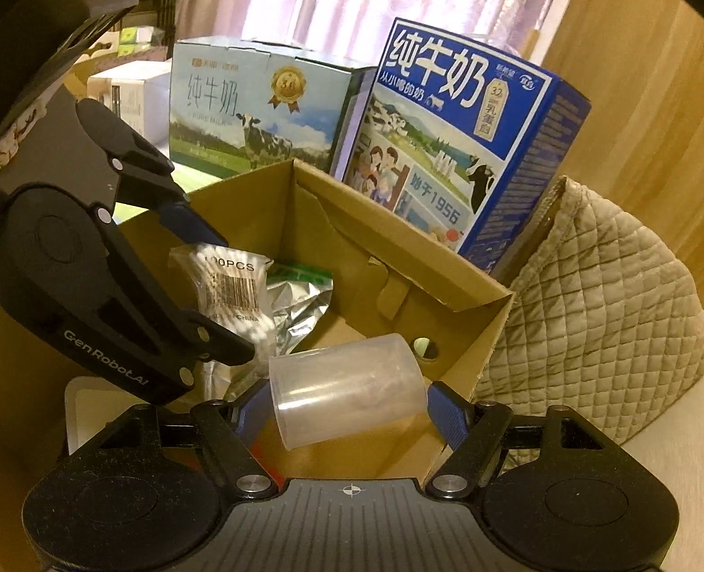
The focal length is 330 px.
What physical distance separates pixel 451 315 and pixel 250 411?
18.5 cm

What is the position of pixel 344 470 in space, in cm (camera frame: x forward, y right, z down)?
(22.8, -0.6, 13.9)

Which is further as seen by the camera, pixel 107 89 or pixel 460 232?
pixel 107 89

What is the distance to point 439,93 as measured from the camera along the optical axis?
290 mm

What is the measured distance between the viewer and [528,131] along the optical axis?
22.7cm

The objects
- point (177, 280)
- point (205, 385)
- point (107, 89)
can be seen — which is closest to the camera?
point (205, 385)

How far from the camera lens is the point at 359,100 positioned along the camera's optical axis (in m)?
0.365

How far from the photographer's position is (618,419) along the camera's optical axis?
408mm

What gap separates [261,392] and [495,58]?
310mm

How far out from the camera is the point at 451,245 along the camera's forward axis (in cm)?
32.8

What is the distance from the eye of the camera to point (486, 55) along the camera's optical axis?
0.232 m

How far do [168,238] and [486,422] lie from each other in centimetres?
21.7

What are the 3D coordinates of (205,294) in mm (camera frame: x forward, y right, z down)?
(175, -81, 4)

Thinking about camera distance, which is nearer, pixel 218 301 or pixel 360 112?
pixel 218 301

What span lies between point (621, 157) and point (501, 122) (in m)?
0.218

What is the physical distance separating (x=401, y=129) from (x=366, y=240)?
0.169m

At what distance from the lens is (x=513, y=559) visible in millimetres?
34

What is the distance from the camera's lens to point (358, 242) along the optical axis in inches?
10.65

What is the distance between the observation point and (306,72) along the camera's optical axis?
1.057 feet

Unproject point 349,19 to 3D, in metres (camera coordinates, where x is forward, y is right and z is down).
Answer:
(1.011, -0.009, -1.052)

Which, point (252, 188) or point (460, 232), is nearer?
point (252, 188)

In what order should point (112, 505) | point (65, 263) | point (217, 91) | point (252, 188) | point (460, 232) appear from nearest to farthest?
1. point (112, 505)
2. point (65, 263)
3. point (252, 188)
4. point (460, 232)
5. point (217, 91)

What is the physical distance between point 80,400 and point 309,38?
1.455 meters
